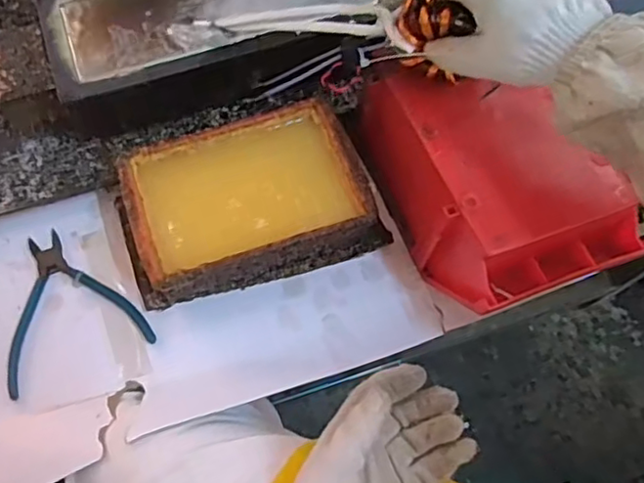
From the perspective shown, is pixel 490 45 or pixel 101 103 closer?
pixel 490 45

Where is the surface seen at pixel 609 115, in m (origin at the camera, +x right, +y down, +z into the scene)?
(0.174, -0.078, 0.401)

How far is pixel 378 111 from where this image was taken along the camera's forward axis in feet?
1.820

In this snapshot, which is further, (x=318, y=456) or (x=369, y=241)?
(x=369, y=241)

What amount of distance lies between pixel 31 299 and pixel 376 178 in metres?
0.341

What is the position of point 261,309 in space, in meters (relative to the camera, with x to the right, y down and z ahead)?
(-0.055, 0.060, 0.560)

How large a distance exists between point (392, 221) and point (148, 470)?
0.306 meters

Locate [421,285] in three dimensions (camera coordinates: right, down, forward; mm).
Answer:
(88, 38, 585)

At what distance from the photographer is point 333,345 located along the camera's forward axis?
55.4 cm

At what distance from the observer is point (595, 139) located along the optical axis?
45.6 cm

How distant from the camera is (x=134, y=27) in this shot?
22.55 inches

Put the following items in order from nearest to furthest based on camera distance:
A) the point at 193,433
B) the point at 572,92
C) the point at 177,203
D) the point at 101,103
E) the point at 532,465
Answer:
the point at 572,92, the point at 193,433, the point at 177,203, the point at 101,103, the point at 532,465

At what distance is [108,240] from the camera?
1.878 feet

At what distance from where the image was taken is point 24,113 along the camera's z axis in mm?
566

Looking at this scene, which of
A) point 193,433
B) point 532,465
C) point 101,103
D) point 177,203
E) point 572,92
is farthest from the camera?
point 532,465

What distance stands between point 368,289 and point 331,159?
121 mm

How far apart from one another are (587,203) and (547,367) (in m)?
0.948

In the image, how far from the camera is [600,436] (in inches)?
53.22

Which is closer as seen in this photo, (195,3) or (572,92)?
(572,92)

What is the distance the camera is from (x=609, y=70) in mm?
391

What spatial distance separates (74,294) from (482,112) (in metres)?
0.389

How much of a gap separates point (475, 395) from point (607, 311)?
1.194ft

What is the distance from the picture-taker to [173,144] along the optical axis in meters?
0.550
